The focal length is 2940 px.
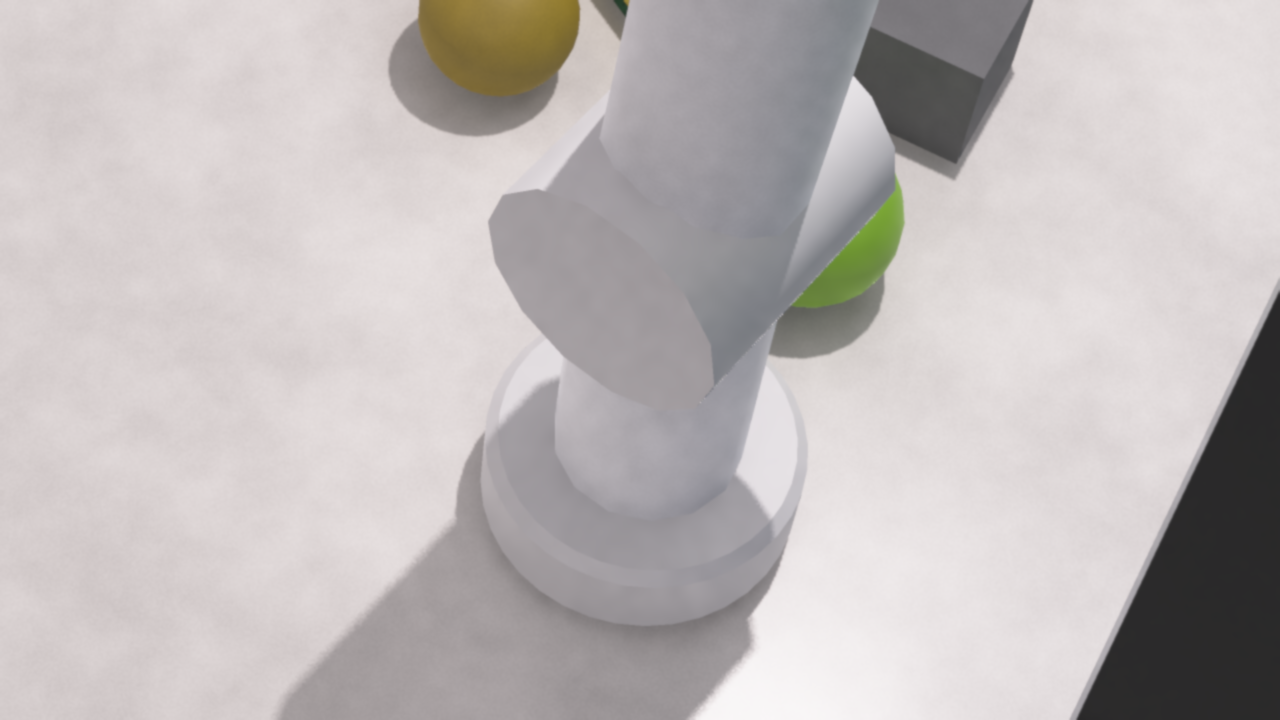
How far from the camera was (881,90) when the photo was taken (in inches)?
40.87

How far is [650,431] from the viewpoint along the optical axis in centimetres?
87.8

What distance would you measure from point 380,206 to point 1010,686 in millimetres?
272

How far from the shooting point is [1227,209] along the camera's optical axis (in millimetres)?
1052

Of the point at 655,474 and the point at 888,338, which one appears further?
the point at 888,338

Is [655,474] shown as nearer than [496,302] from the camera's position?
Yes

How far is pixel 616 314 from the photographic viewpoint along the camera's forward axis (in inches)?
31.77

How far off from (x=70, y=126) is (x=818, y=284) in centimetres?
26.7

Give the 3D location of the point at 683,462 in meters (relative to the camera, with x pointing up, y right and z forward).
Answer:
(-0.031, 0.013, 0.895)

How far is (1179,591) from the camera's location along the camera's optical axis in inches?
77.96

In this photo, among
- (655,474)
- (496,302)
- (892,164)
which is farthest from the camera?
(496,302)

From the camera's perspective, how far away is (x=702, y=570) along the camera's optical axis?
36.16 inches

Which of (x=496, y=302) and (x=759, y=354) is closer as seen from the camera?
(x=759, y=354)

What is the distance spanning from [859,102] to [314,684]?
0.858 ft

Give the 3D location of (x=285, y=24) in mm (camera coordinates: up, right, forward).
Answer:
(120, -127, 1054)

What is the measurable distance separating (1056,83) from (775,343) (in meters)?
0.158

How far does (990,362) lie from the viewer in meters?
1.008

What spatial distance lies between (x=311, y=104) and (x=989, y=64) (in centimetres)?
23.8

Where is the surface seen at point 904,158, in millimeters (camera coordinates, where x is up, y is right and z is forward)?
(72, 94, 1050)

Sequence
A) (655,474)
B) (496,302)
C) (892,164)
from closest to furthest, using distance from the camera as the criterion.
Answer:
(892,164) → (655,474) → (496,302)

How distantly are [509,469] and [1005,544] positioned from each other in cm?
17.0

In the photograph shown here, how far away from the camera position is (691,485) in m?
0.910

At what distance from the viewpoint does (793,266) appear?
0.805m
